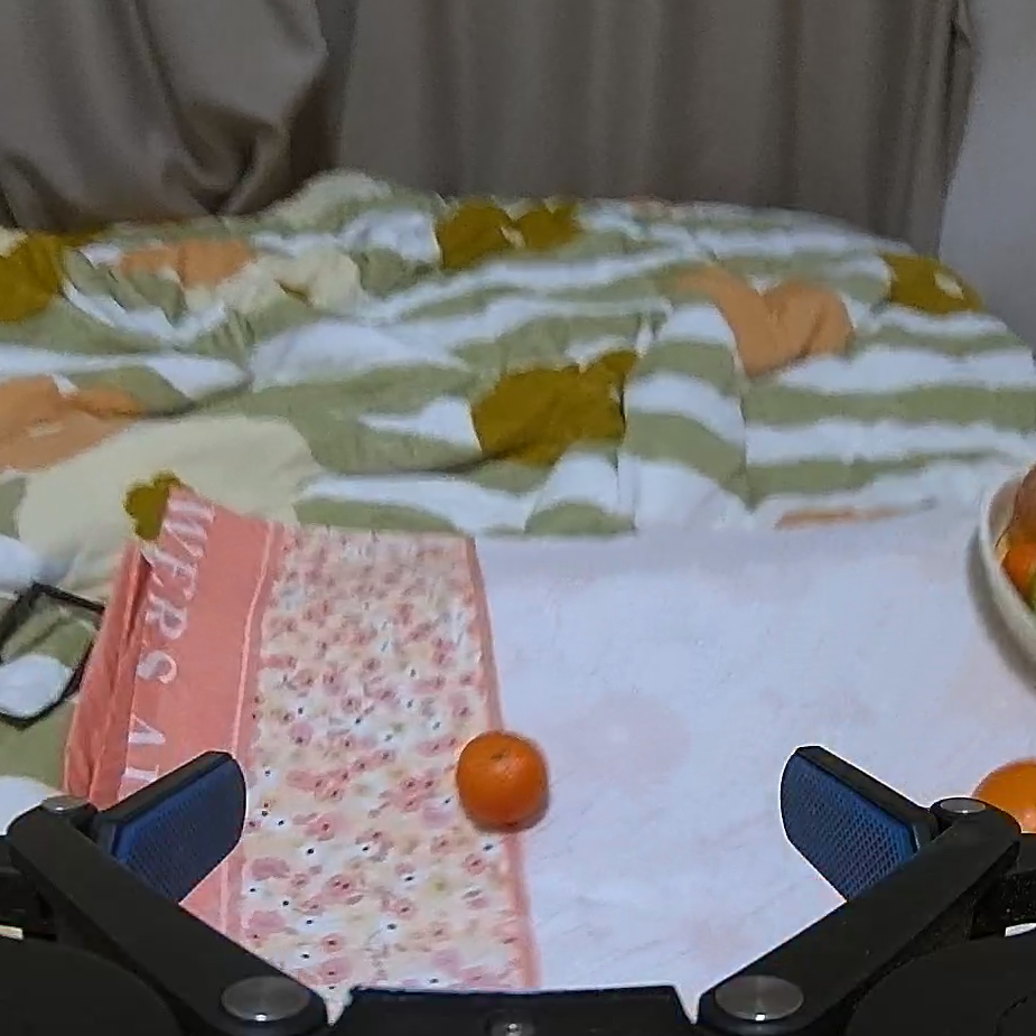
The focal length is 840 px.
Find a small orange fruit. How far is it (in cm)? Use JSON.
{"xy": [503, 785], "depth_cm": 31.1}
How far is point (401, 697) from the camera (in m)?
0.370
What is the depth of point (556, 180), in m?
1.388
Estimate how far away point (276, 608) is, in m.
0.408
